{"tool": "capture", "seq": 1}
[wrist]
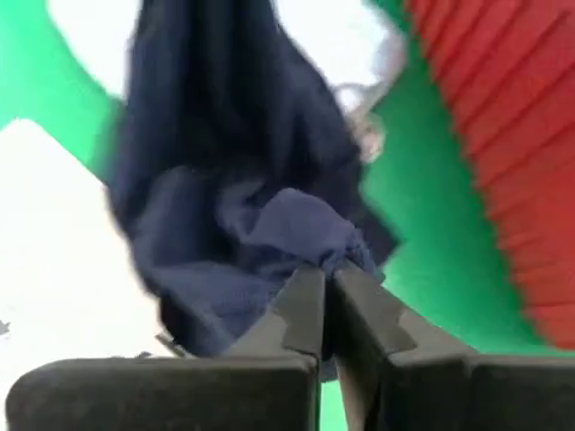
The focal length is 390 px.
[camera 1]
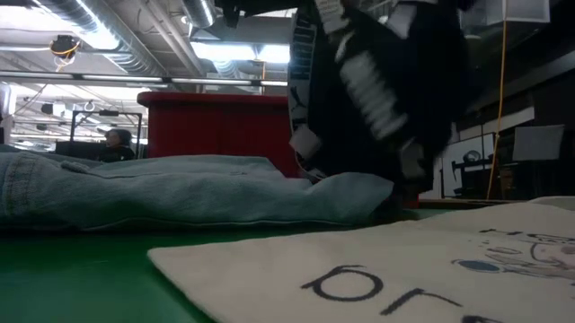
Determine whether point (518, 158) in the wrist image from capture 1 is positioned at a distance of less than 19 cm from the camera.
no

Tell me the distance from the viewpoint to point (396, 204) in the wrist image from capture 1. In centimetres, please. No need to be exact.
38 cm

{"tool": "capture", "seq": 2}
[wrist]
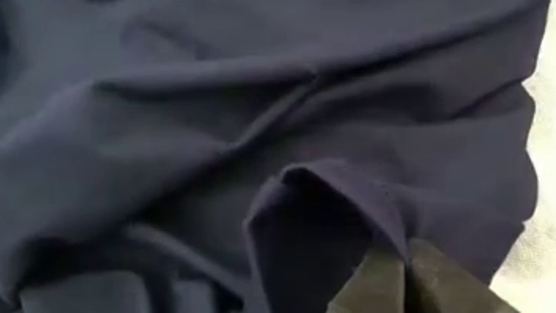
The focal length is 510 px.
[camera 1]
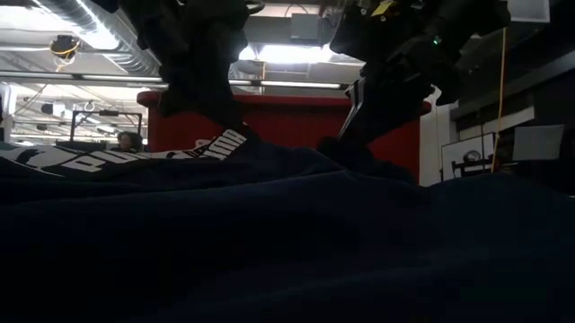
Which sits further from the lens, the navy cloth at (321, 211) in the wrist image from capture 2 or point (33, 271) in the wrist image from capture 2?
point (33, 271) in the wrist image from capture 2

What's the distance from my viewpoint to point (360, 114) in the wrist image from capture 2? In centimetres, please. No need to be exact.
13 cm

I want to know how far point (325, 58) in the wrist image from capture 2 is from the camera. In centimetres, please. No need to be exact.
13 cm

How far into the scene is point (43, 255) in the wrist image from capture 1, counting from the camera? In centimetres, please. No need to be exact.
34 cm

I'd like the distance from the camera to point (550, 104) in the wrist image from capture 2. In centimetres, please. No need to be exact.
16 cm

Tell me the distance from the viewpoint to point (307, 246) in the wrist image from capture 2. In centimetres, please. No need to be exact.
11 cm

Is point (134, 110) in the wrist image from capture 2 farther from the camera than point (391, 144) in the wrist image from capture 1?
no

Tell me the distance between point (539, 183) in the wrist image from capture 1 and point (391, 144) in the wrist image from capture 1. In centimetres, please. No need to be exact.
14 cm

